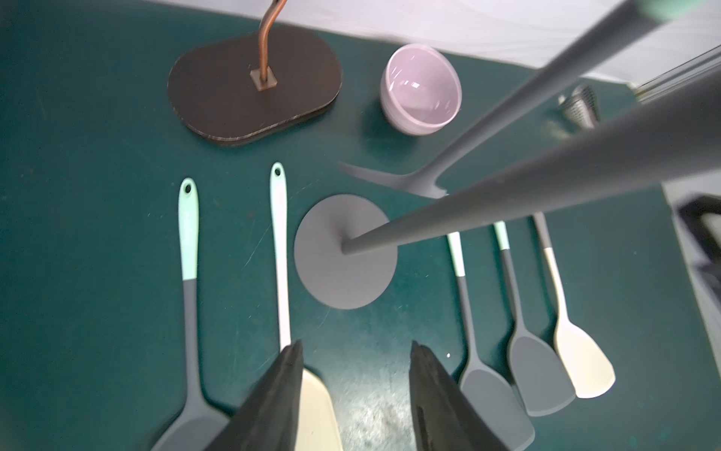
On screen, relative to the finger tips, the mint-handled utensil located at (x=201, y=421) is lower.
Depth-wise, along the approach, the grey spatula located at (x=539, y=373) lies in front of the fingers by 163mm.
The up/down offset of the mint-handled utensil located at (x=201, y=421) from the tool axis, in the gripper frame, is 200mm down.
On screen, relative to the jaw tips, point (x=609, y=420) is lower.
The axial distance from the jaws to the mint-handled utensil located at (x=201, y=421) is 79mm.
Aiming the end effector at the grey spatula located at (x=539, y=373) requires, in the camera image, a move down.
